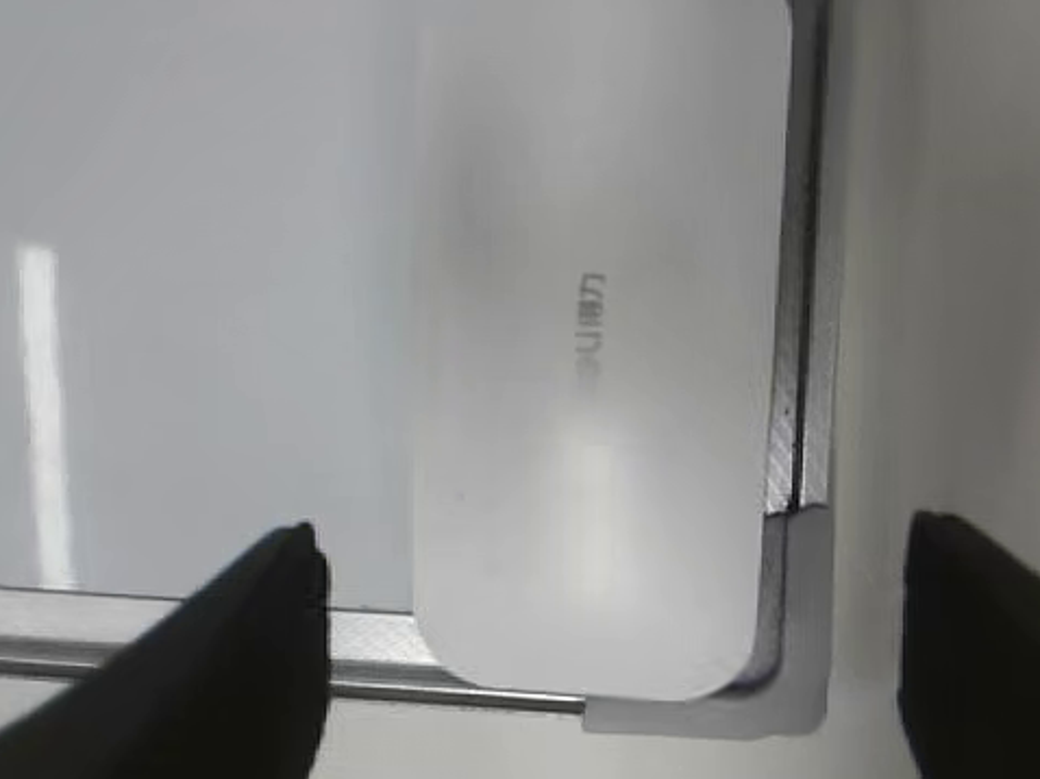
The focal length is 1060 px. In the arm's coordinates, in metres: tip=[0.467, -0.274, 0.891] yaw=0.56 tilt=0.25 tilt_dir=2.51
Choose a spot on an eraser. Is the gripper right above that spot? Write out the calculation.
Eraser: pixel (597, 312)
Spot straight below the gripper: (640, 431)
Error right in the picture ~ -0.009 m
Error up in the picture ~ 0.022 m
Picture right, in the arm's axes = (cos(yaw), sin(yaw)) = (cos(0.56), sin(0.56)) = (0.847, 0.531)
Picture up, in the arm's axes = (-sin(yaw), cos(yaw)) = (-0.531, 0.847)
Move = error right * picture right + error up * picture up = -0.009 * (0.847, 0.531) + 0.022 * (-0.531, 0.847) = (-0.019, 0.014) m
Target = tip + move = (0.467, -0.274) + (-0.019, 0.014) = (0.448, -0.260) m
Distance to move = sqrt((-0.019)**2 + 0.014**2) = 0.024 m
Lined up (within 0.02 m)? 0.024 >= 0.02, so no
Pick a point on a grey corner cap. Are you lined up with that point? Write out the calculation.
Grey corner cap: pixel (780, 638)
Spot straight below the gripper: (640, 431)
Error right in the picture ~ 0.027 m
Error up in the picture ~ -0.044 m
Picture right, in the arm's axes = (cos(yaw), sin(yaw)) = (cos(0.56), sin(0.56)) = (0.847, 0.531)
Picture up, in the arm's axes = (-sin(yaw), cos(yaw)) = (-0.531, 0.847)
Move = error right * picture right + error up * picture up = 0.027 * (0.847, 0.531) + (-0.044) * (-0.531, 0.847) = (0.046, -0.023) m
Target = tip + move = (0.467, -0.274) + (0.046, -0.023) = (0.513, -0.297) m
Distance to move = sqrt(0.046**2 + (-0.023)**2) = 0.051 m
Lined up (within 0.02 m)? 0.051 >= 0.02, so no
